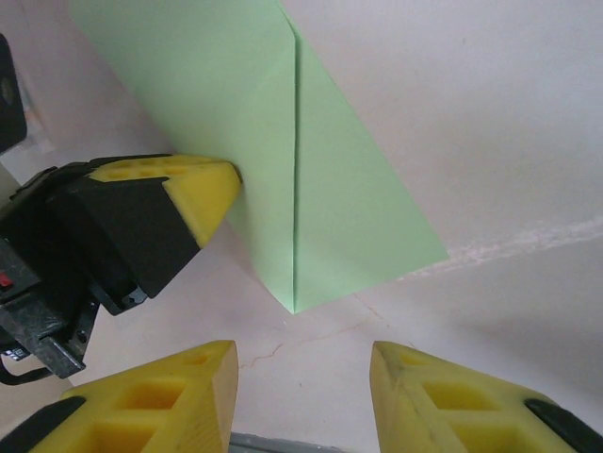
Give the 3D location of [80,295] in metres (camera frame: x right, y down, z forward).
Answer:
(-0.092, 0.029, 0.154)

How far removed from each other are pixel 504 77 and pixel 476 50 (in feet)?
0.038

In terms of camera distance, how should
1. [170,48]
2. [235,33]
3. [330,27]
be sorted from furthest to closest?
[170,48]
[235,33]
[330,27]

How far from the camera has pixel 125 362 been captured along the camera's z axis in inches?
16.64

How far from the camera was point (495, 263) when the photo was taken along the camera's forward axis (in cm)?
13.4

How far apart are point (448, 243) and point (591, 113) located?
0.059 metres

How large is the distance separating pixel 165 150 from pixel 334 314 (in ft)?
0.434

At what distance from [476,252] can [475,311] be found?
1.06 inches

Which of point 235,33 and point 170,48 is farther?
point 170,48

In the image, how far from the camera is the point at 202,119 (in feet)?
0.606

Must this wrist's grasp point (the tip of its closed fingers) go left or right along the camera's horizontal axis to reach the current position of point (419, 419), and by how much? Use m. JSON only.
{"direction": "right", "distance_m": 0.018}

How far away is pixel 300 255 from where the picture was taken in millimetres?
187

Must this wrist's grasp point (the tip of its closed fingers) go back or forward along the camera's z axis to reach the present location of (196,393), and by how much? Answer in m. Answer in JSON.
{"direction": "back", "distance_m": 0.028}

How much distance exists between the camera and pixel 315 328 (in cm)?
20.6

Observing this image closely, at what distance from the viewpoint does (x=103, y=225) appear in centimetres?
15.0

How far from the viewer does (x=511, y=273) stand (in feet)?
0.432

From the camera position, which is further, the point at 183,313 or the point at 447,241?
the point at 183,313

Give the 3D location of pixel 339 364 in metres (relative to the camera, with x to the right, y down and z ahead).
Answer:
(0.022, 0.077, 0.207)

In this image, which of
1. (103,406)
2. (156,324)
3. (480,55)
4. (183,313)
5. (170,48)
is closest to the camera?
(103,406)

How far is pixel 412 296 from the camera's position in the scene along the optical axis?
0.525 feet

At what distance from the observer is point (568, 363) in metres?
0.134

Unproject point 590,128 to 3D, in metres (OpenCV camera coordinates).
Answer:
(0.081, -0.027, 0.102)

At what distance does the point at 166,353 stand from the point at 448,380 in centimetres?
32.3

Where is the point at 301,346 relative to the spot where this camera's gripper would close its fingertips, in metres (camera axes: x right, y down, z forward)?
(-0.001, 0.038, 0.126)

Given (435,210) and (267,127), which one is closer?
(435,210)

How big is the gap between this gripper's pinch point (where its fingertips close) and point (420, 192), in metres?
0.077
